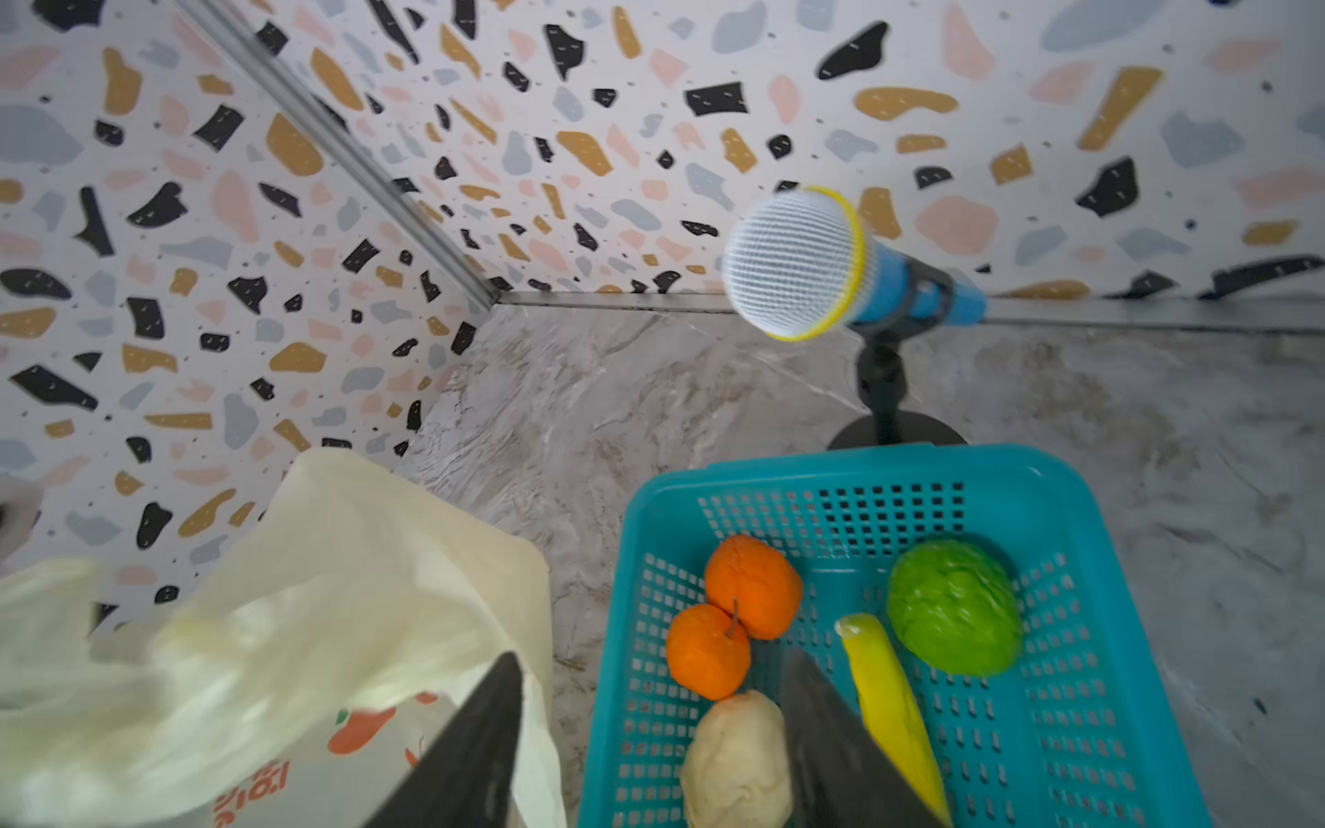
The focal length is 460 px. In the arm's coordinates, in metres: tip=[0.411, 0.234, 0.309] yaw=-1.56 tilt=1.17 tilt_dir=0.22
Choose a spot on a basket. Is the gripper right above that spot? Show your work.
Basket: at (1056, 740)
Going straight down, the gripper lands at: (837, 749)
Gap right in the picture ≈ 0.112 m
Gap up in the picture ≈ 0.000 m
Picture right, in the arm's axes = (cos(yaw), sin(yaw)) = (cos(-1.56), sin(-1.56)) = (0.011, -1.000)
Picture up, in the arm's axes = (-sin(yaw), cos(yaw)) = (1.000, 0.011)
Move = gap right * picture right + gap up * picture up = 0.112 * (0.011, -1.000) + 0.000 * (1.000, 0.011) = (0.001, -0.112) m
New position = tip + move = (0.411, 0.234) + (0.001, -0.112) = (0.412, 0.122) m
Length of the move = sqrt(0.001^2 + (-0.112)^2) = 0.112 m
Lined up (within 0.02 m)? 0.112 >= 0.02, so no
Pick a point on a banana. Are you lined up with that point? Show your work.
Banana: at (890, 711)
Going straight down, the gripper lands at: (837, 749)
Gap right in the picture ≈ 0.037 m
Gap up in the picture ≈ 0.016 m
Picture right, in the arm's axes = (cos(yaw), sin(yaw)) = (cos(-1.56), sin(-1.56)) = (0.011, -1.000)
Picture up, in the arm's axes = (-sin(yaw), cos(yaw)) = (1.000, 0.011)
Move = gap right * picture right + gap up * picture up = 0.037 * (0.011, -1.000) + 0.016 * (1.000, 0.011) = (0.016, -0.037) m
New position = tip + move = (0.411, 0.234) + (0.016, -0.037) = (0.427, 0.197) m
Length of the move = sqrt(0.016^2 + (-0.037)^2) = 0.040 m
Lined up (within 0.02 m)? 0.040 >= 0.02, so no
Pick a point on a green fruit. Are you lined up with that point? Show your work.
Green fruit: at (954, 616)
Going straight down, the gripper lands at: (837, 749)
Gap right in the picture ≈ 0.083 m
Gap up in the picture ≈ 0.051 m
Picture right, in the arm's axes = (cos(yaw), sin(yaw)) = (cos(-1.56), sin(-1.56)) = (0.011, -1.000)
Picture up, in the arm's axes = (-sin(yaw), cos(yaw)) = (1.000, 0.011)
Move = gap right * picture right + gap up * picture up = 0.083 * (0.011, -1.000) + 0.051 * (1.000, 0.011) = (0.052, -0.082) m
New position = tip + move = (0.411, 0.234) + (0.052, -0.082) = (0.463, 0.152) m
Length of the move = sqrt(0.052^2 + (-0.082)^2) = 0.097 m
Lined up (within 0.02 m)? 0.097 >= 0.02, so no
